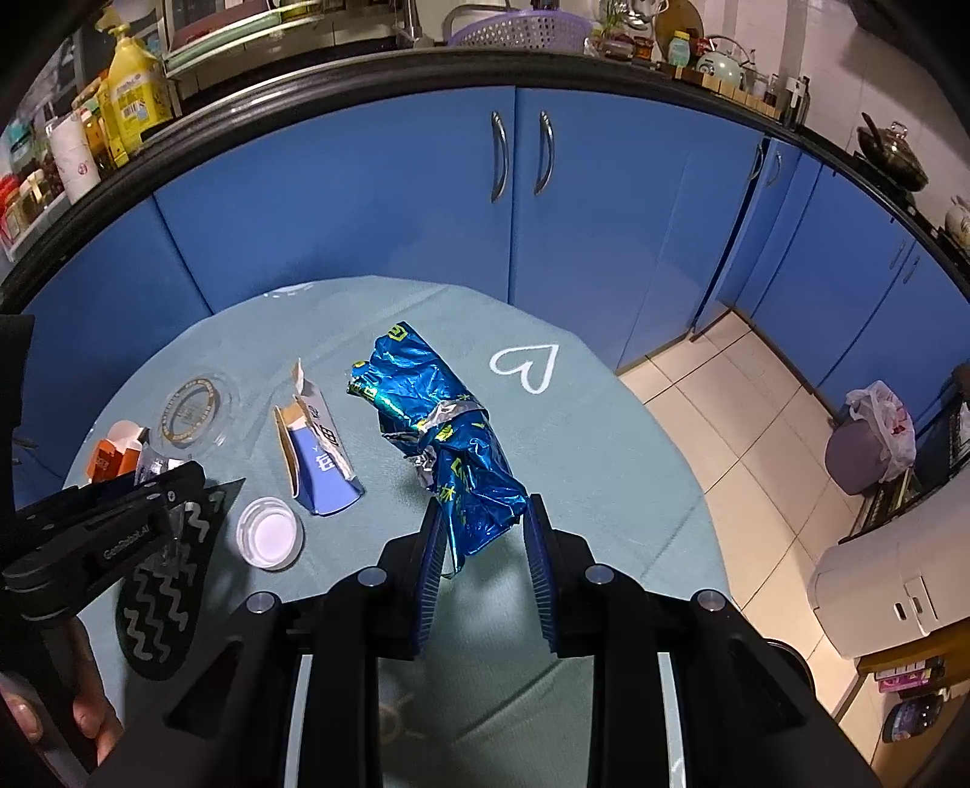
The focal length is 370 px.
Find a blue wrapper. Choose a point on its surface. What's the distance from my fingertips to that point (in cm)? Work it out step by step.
Where the fingertips would meet: pixel (487, 514), depth ≈ 12.9 cm
Blue wrapper: pixel (429, 414), depth ≈ 11.5 cm
Forward = object depth - fingertip depth = 11.5 - 12.9 = -1.4 cm
Right of the fingertips ≈ -1.8 cm
Down from the fingertips ≈ -3.6 cm
Straight-line distance = √(forward² + right² + down²) = √((-1.4)² + (-1.8)² + (-3.6)²) = 4.3 cm
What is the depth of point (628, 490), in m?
0.19
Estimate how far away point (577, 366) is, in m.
0.24
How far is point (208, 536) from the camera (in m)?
0.17
